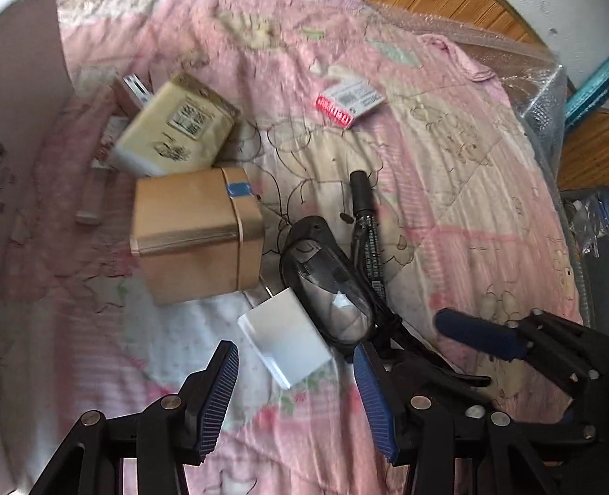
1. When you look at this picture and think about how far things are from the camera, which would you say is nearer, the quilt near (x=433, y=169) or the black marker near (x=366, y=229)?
the black marker
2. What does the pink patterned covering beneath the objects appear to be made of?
Quilted fabric
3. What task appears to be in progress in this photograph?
Picking up small objects, apparently
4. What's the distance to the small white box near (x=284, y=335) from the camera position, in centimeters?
13.0 cm
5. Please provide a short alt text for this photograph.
A black gripper is positioned over small boxes and other items on a pink patterned quilt.
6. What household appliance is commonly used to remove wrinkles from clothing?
An iron
